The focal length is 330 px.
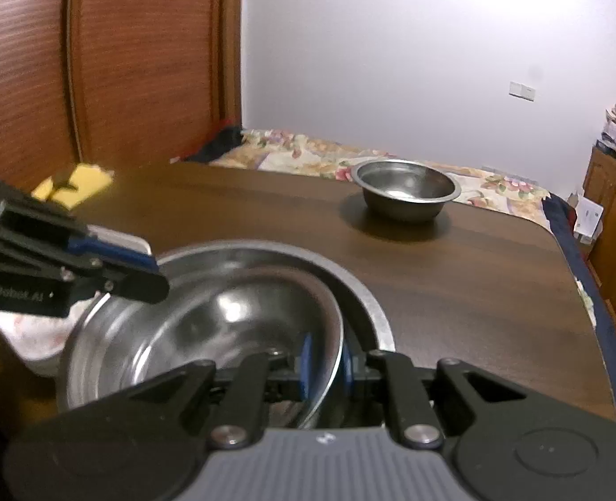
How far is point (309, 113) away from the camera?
2.15 m

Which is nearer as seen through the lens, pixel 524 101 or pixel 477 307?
pixel 477 307

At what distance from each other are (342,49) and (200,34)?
1.07 m

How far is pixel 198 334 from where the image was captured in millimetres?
172

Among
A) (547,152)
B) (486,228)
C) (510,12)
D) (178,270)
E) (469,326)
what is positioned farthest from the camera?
(547,152)

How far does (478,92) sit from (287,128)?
1.34 metres

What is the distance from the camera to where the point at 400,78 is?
180.1 cm

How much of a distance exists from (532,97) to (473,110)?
1.357 feet

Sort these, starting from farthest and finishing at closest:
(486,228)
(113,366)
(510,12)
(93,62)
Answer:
(510,12), (93,62), (486,228), (113,366)

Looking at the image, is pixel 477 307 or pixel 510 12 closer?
pixel 477 307

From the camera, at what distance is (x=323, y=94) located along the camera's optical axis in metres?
2.04

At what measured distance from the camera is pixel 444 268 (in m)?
0.29

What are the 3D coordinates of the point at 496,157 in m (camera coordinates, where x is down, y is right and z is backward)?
(-0.611, 1.197, -1.805)

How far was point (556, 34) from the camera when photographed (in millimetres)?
1217

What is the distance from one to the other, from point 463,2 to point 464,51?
13.37 inches

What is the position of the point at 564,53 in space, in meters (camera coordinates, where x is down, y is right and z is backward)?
(-1.235, 1.524, -1.251)

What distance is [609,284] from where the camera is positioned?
111.7 centimetres

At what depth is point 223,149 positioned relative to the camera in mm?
1280

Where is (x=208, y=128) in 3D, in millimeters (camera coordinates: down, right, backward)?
(-540, -447, -1346)

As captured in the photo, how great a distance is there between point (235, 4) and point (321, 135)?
1.19m

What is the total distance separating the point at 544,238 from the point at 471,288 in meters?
0.17

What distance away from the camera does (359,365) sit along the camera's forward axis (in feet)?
0.32

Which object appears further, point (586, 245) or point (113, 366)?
point (586, 245)
